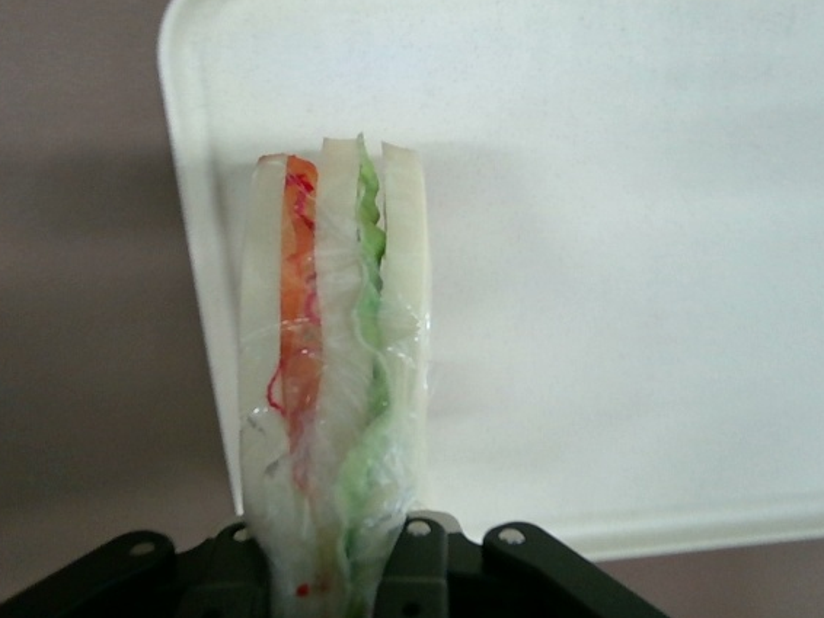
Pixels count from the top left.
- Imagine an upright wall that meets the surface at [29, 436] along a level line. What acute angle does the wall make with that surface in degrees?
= 90
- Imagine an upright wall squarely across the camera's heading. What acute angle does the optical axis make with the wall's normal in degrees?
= 69
